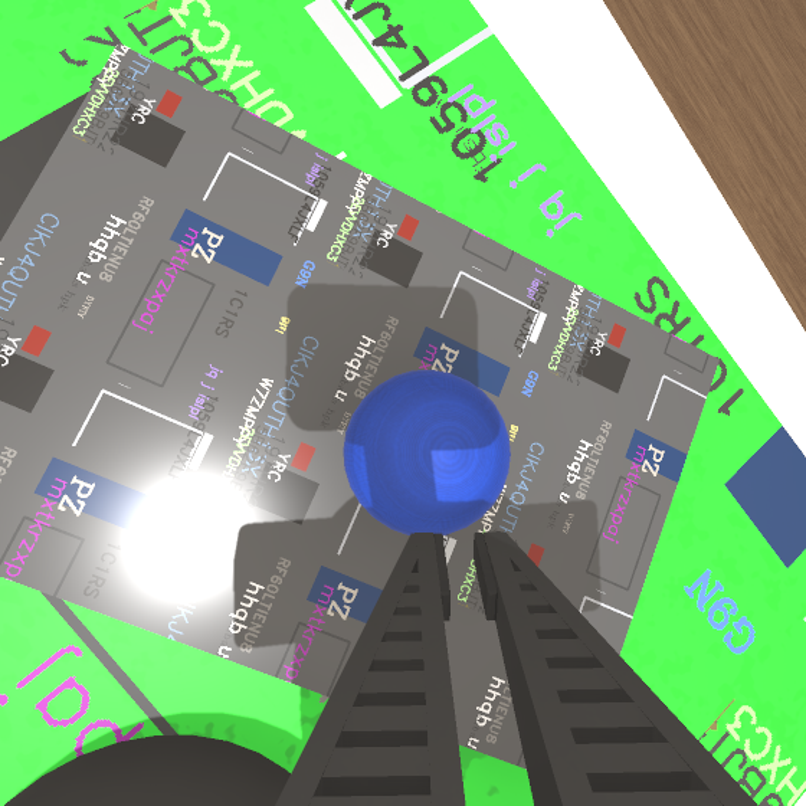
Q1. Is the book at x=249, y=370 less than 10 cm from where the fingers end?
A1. Yep.

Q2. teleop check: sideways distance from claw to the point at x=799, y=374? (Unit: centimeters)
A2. Right: 14.3 cm.

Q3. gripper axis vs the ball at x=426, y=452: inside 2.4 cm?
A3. Yep.

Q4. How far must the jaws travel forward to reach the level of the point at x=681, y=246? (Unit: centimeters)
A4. 12.5 cm.

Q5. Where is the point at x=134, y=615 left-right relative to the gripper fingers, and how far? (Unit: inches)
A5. Left: 3.2 in.

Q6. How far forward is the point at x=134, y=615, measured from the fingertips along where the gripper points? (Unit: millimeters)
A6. 31 mm.

